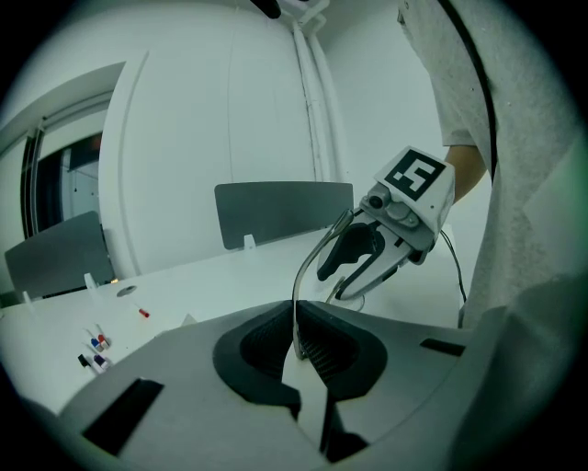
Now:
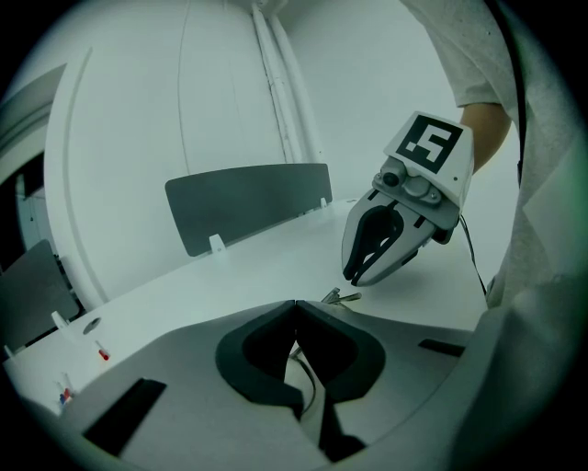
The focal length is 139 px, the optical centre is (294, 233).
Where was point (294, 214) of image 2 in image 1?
[317, 227]
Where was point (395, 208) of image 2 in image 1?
moved
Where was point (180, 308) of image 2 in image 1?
[218, 286]
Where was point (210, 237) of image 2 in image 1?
[245, 236]
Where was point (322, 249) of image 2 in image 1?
hidden
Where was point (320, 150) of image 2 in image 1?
[347, 170]
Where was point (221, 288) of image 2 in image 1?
[254, 276]
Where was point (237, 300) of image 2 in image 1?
[267, 286]
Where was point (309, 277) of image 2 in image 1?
hidden
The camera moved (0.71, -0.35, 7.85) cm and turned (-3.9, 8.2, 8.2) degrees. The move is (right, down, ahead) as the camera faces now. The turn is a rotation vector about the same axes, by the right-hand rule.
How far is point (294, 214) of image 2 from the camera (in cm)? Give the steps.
Match in image 1: (317, 227)
Lens distortion: small
Corrected for the turn = (317, 227) rotated by (3.9, -8.2, -8.2) degrees = (295, 216)
Parallax in y = 216 - 214 = 2 px, too small to triangulate
Depth by eye: about 64.8 cm
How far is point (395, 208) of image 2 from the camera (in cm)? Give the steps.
Match in image 1: it moved, so can't triangulate
Depth by eye: about 13.4 cm
